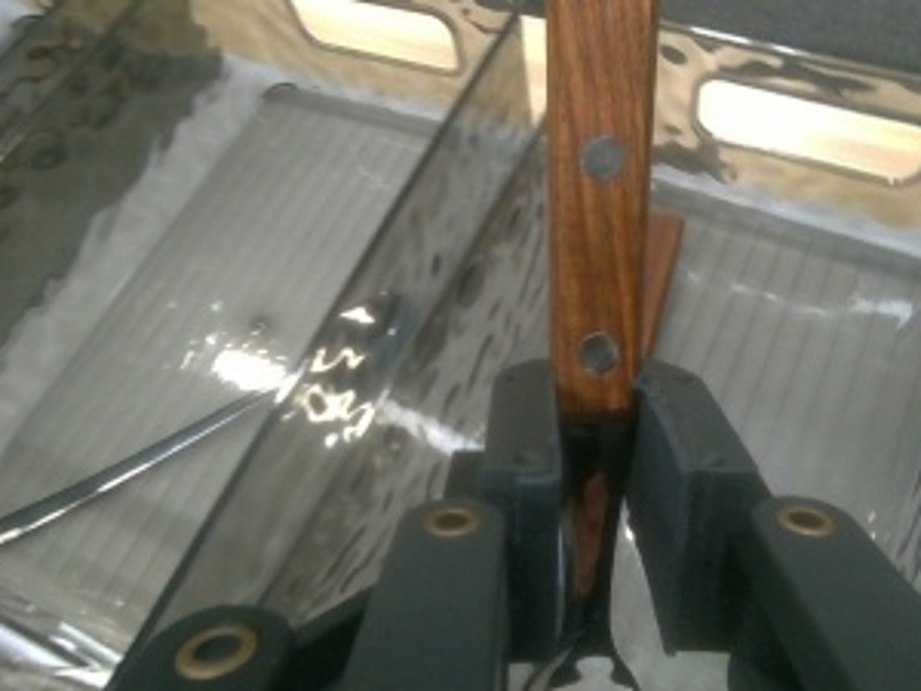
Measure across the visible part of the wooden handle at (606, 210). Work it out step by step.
Actual size ≈ 1.2 cm
Edges: (551, 210), (646, 210)
Size in pixels = 646 - 551 = 95 px
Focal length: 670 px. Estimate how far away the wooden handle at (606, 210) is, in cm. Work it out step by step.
Depth = focal length × actual size / size in pixels = 670 × 1.2 / 95 = 8.5 cm
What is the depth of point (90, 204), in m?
0.28
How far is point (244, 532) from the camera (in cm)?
18.2
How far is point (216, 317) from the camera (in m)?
0.29
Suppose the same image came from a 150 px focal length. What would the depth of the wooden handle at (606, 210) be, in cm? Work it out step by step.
Depth = focal length × actual size / size in pixels = 150 × 1.2 / 95 = 1.9 cm
